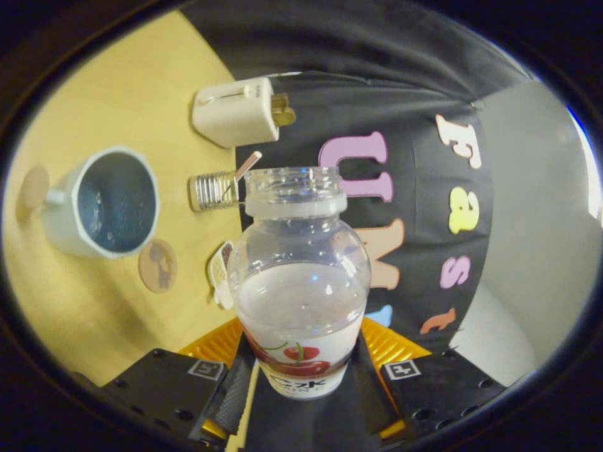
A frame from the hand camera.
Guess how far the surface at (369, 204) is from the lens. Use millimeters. 773 mm
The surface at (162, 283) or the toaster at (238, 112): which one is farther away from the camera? the toaster at (238, 112)
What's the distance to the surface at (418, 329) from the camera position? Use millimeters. 870 mm
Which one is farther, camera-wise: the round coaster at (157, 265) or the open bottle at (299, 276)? the round coaster
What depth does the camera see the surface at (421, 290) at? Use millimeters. 842 mm
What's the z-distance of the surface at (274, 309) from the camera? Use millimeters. 77 mm
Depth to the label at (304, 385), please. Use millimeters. 91 mm
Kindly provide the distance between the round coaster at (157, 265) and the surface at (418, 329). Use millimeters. 1220 mm
